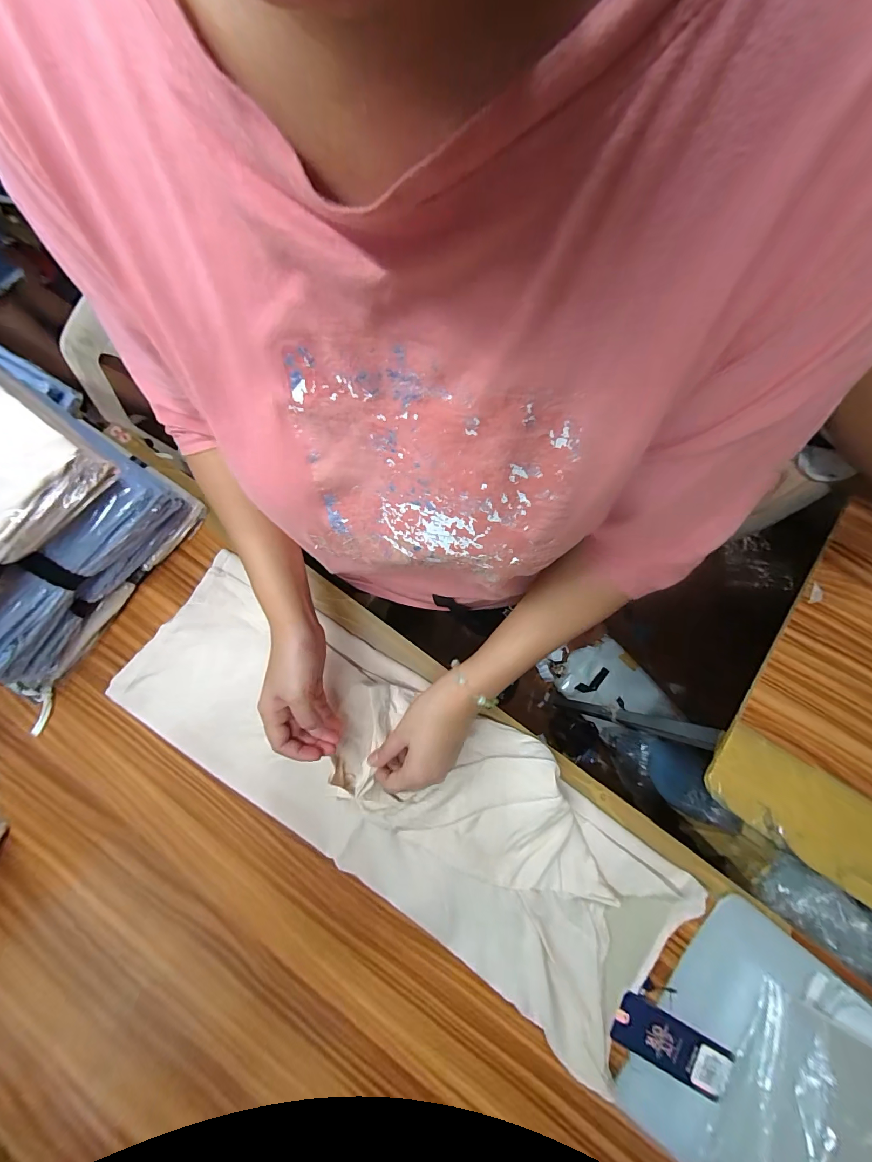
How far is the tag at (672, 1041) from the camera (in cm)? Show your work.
Edges: (616, 1013), (727, 1078)
Physical span ≈ 12.7 cm
Apparent span = sqrt((727 - 616)^2 + (1078 - 1013)^2) = 129 px
Focal length ≈ 400 px
Depth = focal length * physical span / apparent span = 400 * 12.7 / 129 = 39.4 cm
